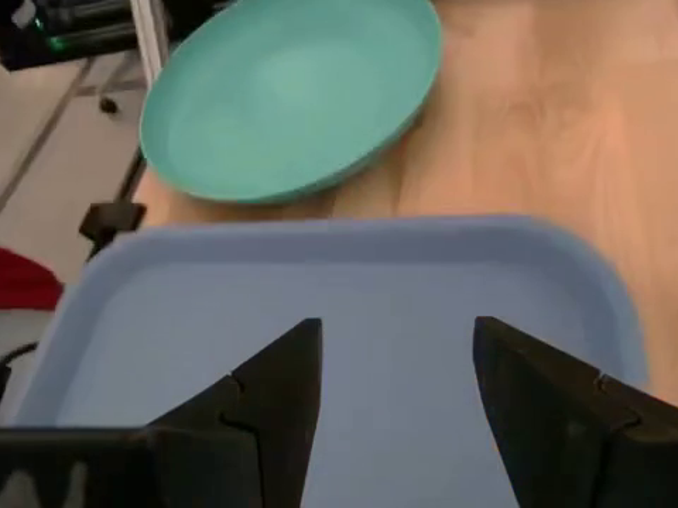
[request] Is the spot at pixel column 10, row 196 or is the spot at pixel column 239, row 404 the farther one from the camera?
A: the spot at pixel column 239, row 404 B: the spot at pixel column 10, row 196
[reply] B
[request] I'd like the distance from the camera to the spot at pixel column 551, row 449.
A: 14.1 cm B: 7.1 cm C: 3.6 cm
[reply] B
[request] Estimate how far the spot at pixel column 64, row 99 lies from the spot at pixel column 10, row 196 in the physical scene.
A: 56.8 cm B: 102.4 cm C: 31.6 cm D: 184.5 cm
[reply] A
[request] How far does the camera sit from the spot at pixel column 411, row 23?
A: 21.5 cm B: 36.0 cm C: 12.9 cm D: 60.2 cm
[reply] B
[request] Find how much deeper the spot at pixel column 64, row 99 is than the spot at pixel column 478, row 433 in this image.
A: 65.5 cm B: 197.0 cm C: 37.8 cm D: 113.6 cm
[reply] B
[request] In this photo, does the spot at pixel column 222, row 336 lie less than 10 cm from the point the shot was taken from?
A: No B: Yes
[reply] A
